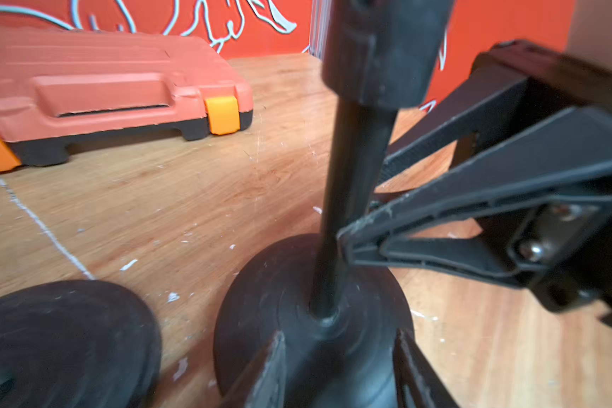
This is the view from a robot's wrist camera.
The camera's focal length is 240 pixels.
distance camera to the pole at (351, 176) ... 3 inches.
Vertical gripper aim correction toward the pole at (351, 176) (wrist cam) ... Up.
